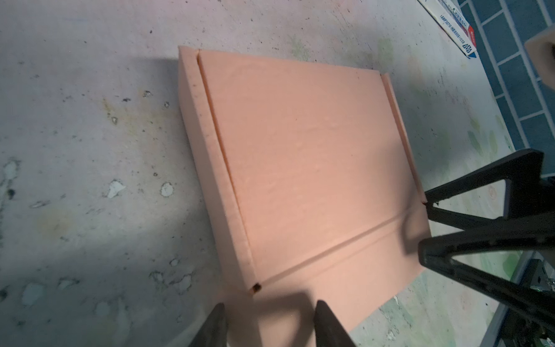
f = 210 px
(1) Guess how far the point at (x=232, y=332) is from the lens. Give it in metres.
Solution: 0.104 m
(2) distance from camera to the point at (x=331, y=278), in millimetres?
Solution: 103 mm
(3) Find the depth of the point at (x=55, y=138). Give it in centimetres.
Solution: 9.7 cm
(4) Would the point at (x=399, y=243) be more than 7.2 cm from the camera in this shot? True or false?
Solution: true
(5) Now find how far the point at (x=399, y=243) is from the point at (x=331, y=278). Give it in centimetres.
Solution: 6.5 cm
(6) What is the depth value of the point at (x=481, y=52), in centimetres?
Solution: 54.2 cm
